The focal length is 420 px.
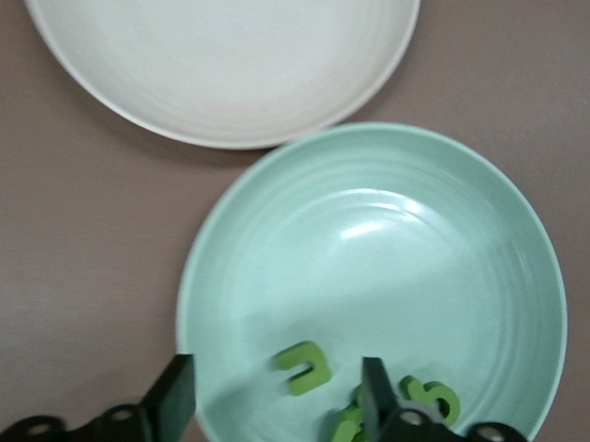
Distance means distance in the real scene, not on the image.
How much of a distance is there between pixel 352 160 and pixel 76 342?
6.47 inches

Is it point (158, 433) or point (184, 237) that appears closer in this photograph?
point (158, 433)

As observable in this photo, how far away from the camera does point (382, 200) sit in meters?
0.22

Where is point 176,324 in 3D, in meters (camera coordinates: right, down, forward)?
(-0.060, 0.052, 0.210)

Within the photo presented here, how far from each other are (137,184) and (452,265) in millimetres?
172

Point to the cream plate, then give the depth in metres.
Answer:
(226,54), 0.220 metres

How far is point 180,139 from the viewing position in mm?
190

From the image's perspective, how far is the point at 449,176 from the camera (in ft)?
0.70

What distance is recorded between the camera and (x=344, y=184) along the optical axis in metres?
0.21

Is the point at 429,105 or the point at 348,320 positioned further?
the point at 429,105

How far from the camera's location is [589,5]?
10.02 inches

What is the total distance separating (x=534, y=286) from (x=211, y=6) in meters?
0.23

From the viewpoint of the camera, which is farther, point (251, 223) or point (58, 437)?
point (251, 223)

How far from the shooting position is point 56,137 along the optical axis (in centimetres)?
21.0

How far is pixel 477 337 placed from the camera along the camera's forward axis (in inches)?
8.69

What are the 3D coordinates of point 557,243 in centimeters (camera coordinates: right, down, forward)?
(15.5, 1.4, 24.0)

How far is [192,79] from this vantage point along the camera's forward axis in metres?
0.21
